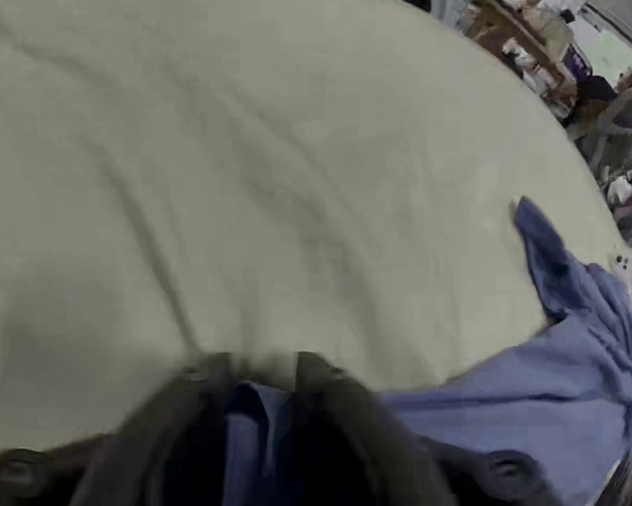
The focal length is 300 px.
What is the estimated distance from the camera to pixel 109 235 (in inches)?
3.81

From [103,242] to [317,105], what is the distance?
0.515 ft

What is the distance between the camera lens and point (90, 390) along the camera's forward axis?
0.244 feet

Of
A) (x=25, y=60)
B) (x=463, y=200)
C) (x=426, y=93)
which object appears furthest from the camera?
(x=426, y=93)

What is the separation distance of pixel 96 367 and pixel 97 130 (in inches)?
4.25

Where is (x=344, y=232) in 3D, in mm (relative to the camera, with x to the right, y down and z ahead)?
(14, -10, 150)

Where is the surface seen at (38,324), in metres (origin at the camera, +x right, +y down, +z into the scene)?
(-0.093, 0.028, 0.072)

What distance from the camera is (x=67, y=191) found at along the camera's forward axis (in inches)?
3.67

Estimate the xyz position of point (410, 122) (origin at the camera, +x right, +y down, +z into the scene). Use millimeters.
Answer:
(84, -108, 235)

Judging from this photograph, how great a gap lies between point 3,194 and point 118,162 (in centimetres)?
5.6

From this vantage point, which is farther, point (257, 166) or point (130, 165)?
point (257, 166)

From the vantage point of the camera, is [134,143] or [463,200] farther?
[463,200]

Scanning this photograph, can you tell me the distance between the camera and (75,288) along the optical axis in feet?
0.274

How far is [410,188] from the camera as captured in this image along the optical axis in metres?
0.194

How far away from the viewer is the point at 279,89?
6.99 inches

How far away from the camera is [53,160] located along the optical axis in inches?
3.68

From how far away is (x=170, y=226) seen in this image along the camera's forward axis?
11.0 cm

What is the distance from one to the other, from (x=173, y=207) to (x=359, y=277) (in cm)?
9.1

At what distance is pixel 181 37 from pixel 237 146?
11.7cm

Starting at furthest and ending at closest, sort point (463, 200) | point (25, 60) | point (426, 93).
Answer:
1. point (426, 93)
2. point (463, 200)
3. point (25, 60)

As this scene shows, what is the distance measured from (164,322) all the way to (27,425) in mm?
66

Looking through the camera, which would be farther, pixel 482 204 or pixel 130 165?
pixel 482 204

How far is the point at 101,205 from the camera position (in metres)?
0.099
